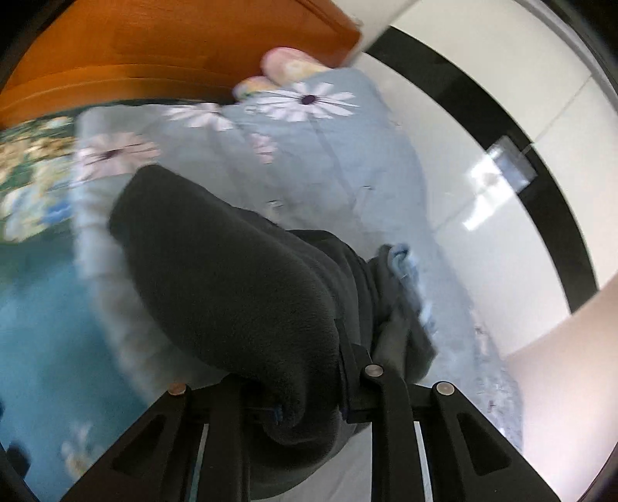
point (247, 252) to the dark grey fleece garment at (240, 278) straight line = 1.2 cm
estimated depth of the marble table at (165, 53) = marble table not found
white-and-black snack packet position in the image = no white-and-black snack packet in this image
